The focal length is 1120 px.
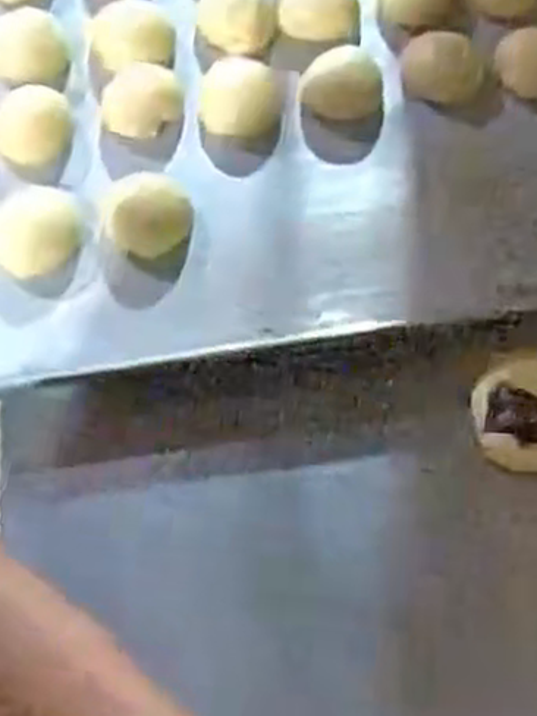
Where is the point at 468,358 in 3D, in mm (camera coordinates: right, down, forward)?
(117, 0, 658)

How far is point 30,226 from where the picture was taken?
70.1 cm

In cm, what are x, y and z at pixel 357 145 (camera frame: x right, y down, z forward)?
(5.9, -14.2, 73.8)

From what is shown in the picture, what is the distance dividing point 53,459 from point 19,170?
0.19 metres

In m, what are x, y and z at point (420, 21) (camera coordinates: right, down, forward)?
(0.108, -0.239, 0.770)

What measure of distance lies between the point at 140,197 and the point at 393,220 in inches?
6.43

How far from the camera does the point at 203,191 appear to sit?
2.376ft

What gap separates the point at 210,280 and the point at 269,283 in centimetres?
3.7

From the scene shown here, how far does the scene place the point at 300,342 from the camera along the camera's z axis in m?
0.66

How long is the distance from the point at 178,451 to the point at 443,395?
0.15 metres

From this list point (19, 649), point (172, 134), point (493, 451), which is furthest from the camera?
point (172, 134)

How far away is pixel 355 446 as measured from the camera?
65.5 centimetres

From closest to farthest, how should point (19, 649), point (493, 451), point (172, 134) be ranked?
point (19, 649) → point (493, 451) → point (172, 134)

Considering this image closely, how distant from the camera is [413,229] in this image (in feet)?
2.33

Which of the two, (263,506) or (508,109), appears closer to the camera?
(263,506)

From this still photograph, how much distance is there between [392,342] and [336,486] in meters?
0.09

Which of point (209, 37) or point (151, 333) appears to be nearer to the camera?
point (151, 333)

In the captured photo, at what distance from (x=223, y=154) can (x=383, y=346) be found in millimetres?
178

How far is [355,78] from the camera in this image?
75.4 cm

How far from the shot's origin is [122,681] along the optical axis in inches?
12.44

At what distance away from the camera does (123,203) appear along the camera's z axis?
0.71 meters

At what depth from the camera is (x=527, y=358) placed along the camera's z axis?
0.66 m

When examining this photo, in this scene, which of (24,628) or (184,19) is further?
(184,19)
